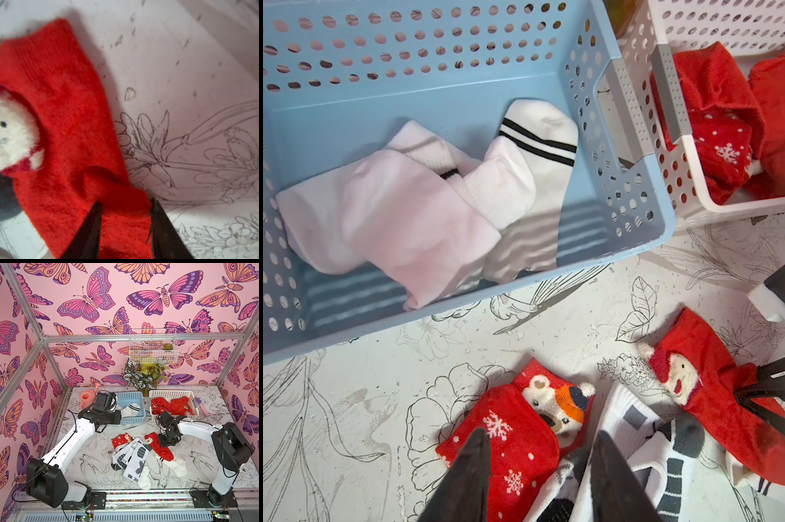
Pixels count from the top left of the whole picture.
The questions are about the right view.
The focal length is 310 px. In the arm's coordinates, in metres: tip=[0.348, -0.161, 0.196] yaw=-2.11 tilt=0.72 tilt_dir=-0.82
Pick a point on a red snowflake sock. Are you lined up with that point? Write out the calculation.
Red snowflake sock: pixel (517, 447)
Going straight down, the gripper lands at: (491, 380)
Gap right in the picture ~ 0.019 m
Gap up in the picture ~ -0.044 m
Picture right, in the arm's axes = (cos(yaw), sin(yaw)) = (cos(-2.11), sin(-2.11)) = (-0.513, -0.858)
Picture up, in the arm's axes = (-sin(yaw), cos(yaw)) = (0.858, -0.513)
Move = gap right * picture right + gap up * picture up = 0.019 * (-0.513, -0.858) + (-0.044) * (0.858, -0.513) = (-0.047, 0.006) m
Target = tip + move = (0.348, -0.161) + (-0.047, 0.006) = (0.301, -0.155) m
Length of the move = sqrt((-0.047)**2 + 0.006**2) = 0.047 m
Lined up (within 0.02 m)? 0.047 >= 0.02, so no
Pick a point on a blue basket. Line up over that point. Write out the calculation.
Blue basket: pixel (402, 57)
Going straight down, the gripper lands at: (491, 380)
Gap right in the picture ~ -0.086 m
Gap up in the picture ~ 0.248 m
Picture right, in the arm's axes = (cos(yaw), sin(yaw)) = (cos(-2.11), sin(-2.11)) = (-0.513, -0.858)
Picture up, in the arm's axes = (-sin(yaw), cos(yaw)) = (0.858, -0.513)
Move = gap right * picture right + gap up * picture up = -0.086 * (-0.513, -0.858) + 0.248 * (0.858, -0.513) = (0.257, -0.053) m
Target = tip + move = (0.348, -0.161) + (0.257, -0.053) = (0.605, -0.214) m
Length of the move = sqrt(0.257**2 + (-0.053)**2) = 0.262 m
Lined up before moving (within 0.02 m)? 0.262 >= 0.02, so no
